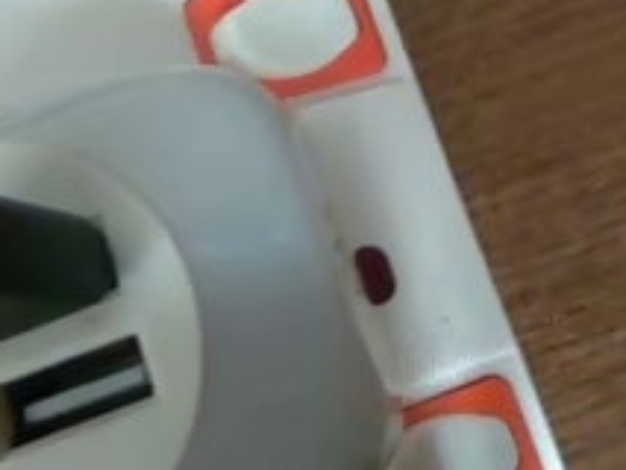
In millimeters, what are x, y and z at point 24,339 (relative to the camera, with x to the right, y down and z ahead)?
(-23, 8, 79)

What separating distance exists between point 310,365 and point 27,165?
0.093 ft

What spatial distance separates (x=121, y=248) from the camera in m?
0.08

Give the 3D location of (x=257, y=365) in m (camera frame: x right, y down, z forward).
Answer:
(-0.004, 0.010, 0.078)

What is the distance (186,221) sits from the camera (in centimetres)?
7.9

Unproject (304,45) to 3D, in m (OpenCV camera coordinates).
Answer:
(-0.001, -0.023, 0.115)

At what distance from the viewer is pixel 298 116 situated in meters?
0.11

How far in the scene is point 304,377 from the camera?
3.11 inches

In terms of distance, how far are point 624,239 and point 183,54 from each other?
64 millimetres

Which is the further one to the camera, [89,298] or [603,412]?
[603,412]

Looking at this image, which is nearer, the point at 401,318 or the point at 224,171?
the point at 224,171

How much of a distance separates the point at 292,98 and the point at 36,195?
0.137 feet

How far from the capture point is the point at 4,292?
0.07 meters

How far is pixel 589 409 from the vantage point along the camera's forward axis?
0.420ft

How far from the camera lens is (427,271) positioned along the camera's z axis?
0.11 meters

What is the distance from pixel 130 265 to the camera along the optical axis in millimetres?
78

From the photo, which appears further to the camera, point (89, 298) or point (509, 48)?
point (509, 48)

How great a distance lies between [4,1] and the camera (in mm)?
120

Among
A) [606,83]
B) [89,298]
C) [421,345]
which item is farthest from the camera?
[606,83]

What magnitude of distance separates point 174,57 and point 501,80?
0.154ft

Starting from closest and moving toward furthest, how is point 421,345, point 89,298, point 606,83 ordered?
point 89,298
point 421,345
point 606,83

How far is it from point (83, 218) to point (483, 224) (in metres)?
0.07
